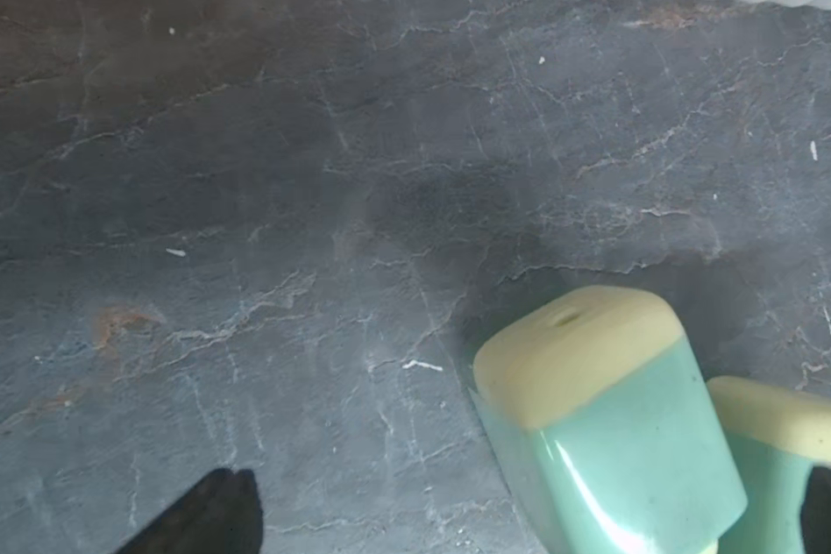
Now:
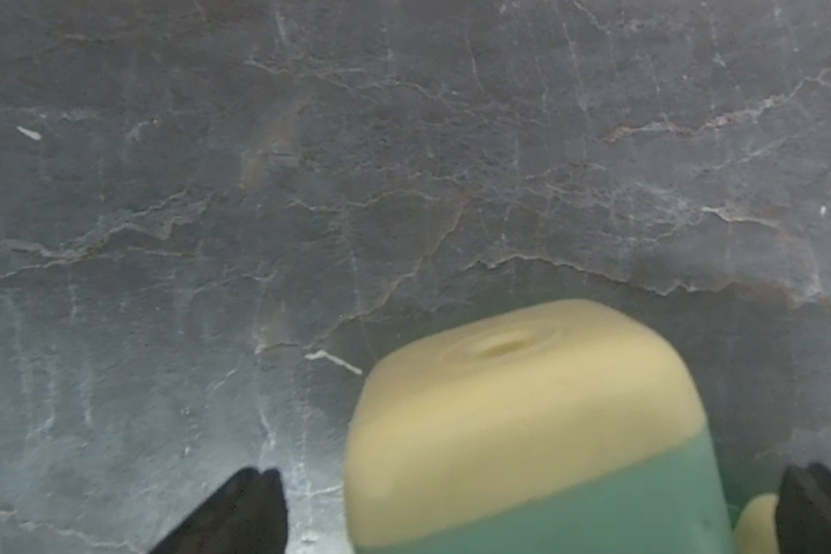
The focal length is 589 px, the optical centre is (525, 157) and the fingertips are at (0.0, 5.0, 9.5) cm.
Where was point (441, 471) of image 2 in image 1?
[565, 386]
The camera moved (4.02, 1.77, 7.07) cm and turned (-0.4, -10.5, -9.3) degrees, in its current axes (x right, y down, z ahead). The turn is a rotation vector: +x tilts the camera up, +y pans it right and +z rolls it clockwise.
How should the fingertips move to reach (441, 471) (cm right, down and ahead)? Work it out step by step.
Same point in image 1: (565, 386)
Lens distortion: small
With the camera's turn undone = (565, 386) rotated by (0.4, 10.5, 9.3) degrees = (637, 399)
Disparity in x = 637 - 441 = 196 px
Pixels from centre = 637 - 525 = 112 px
Depth = (focal length * move right - pixels from centre * move ahead) / disparity = (589 * 4.02 - 112 * 7.07) / 196 = (2367.78 - 791.84) / 196 = 1575.94 / 196 = 8.0 cm
Right of the camera ~ -1.2 cm
Down from the camera ~ 4.0 cm
From the fingertips = (right, down, depth) - fingertips = (-1.2, 4.0, 8.0) - (0.0, 5.0, 9.5) = (-1.2, -1.0, -1.5) cm
Would the fingertips close on that exact spot? maybe
